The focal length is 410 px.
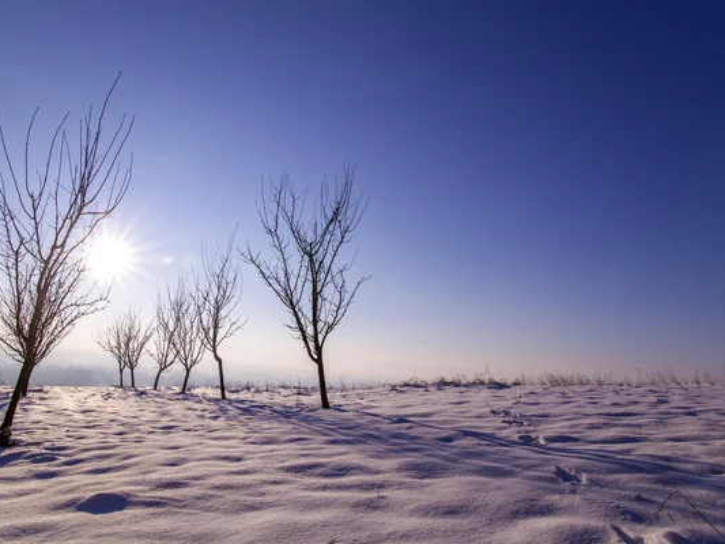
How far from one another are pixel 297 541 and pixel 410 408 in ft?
14.8

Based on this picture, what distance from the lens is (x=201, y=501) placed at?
8.35 ft

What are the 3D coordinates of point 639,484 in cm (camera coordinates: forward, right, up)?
(275, 183, -142)

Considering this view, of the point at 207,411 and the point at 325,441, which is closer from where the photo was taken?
the point at 325,441

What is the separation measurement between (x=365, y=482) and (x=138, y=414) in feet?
18.4

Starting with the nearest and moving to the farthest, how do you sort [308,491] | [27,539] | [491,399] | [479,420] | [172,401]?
[27,539] < [308,491] < [479,420] < [491,399] < [172,401]

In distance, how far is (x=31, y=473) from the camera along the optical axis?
3274 mm

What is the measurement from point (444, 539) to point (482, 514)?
394 mm

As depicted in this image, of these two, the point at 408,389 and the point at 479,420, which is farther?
the point at 408,389

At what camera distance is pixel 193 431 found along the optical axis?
204 inches

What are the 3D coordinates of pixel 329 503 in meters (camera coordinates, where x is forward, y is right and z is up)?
(2.46, -0.20, -1.39)

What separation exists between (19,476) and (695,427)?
20.1ft

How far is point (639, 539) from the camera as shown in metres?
2.01

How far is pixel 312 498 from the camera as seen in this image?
2.56m

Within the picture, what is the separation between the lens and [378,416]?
19.2ft

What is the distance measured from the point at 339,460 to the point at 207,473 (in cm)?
103

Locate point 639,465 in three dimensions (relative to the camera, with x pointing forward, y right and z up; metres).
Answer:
(3.12, 2.08, -1.46)

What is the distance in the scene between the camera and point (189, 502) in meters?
2.52

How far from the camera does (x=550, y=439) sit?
4072 mm

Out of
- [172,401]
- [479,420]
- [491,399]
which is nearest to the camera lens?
[479,420]

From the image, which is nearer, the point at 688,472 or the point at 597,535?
the point at 597,535

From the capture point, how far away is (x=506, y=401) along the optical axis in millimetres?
6404

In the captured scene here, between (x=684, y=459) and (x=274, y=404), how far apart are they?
279 inches
